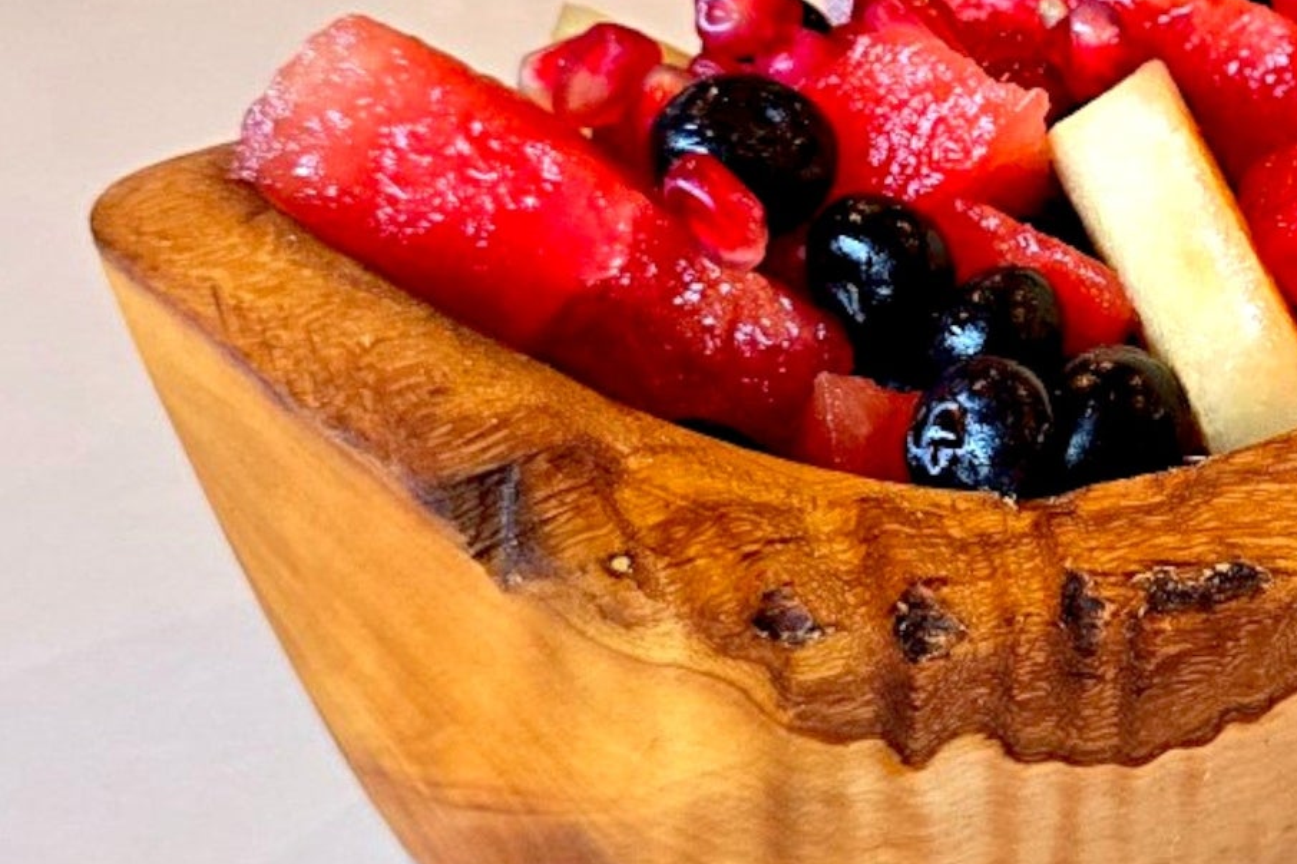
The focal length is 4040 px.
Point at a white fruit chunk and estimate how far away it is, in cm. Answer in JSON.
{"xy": [1187, 262], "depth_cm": 37.1}
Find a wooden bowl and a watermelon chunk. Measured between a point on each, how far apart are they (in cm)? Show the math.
Wooden bowl: pixel (1079, 638), depth: about 32.4 cm
Watermelon chunk: pixel (520, 229), depth: about 35.2 cm
Difference in the image plane: about 5.9 cm
Depth difference = 35.2 - 32.4 = 2.8 cm
Total distance = sqrt(difference in the image plane^2 + depth difference^2) = sqrt(5.9^2 + 2.8^2) = 6.5 cm
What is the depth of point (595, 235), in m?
0.355
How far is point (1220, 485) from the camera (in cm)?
33.1
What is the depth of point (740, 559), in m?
0.320
